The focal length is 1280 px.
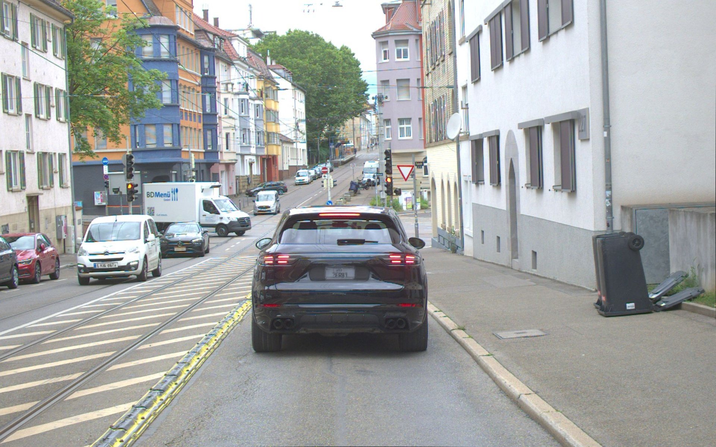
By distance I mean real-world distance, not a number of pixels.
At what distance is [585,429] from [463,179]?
123 ft

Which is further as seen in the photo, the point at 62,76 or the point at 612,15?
the point at 62,76

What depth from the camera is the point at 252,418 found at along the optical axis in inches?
392

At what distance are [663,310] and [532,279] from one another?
9.98m

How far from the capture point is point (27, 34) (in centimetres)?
5028

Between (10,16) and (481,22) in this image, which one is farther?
(10,16)

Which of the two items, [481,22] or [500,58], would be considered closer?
[500,58]

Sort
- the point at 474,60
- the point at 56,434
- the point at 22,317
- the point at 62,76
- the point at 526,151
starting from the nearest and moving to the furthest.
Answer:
the point at 56,434 < the point at 22,317 < the point at 526,151 < the point at 474,60 < the point at 62,76

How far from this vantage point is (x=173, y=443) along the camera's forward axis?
8861 millimetres

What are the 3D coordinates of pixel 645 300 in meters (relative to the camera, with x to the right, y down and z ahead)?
(3.69, 1.02, 16.25)

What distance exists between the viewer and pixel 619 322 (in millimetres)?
16139

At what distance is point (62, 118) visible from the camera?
183 ft

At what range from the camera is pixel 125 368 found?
44.8 ft

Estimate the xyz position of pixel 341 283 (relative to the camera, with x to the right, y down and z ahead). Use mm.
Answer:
(-143, 665, 13317)

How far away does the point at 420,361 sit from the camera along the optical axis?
14.0m

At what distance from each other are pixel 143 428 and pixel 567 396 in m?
3.57

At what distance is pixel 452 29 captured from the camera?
4816 cm

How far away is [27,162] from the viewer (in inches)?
1973

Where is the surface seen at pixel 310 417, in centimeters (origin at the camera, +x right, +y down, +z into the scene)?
(-35, 154, 996)

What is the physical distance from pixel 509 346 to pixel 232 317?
22.5 feet

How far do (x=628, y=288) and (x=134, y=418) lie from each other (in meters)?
8.19

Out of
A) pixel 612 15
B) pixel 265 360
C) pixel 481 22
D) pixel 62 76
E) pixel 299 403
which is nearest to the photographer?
pixel 299 403

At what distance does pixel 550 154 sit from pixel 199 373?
45.7ft
